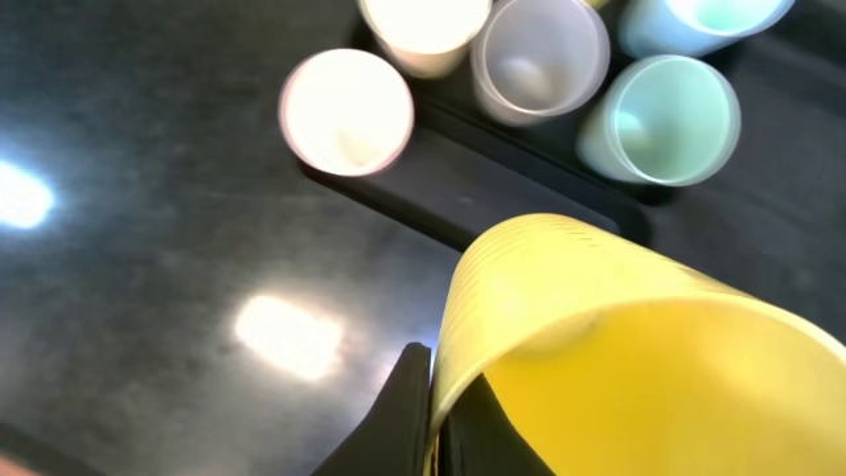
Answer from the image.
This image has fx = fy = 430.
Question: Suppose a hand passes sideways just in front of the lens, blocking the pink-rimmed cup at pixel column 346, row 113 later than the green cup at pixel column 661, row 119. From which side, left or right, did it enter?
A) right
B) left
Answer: A

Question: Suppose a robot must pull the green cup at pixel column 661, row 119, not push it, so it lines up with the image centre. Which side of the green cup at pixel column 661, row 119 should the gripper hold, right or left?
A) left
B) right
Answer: A

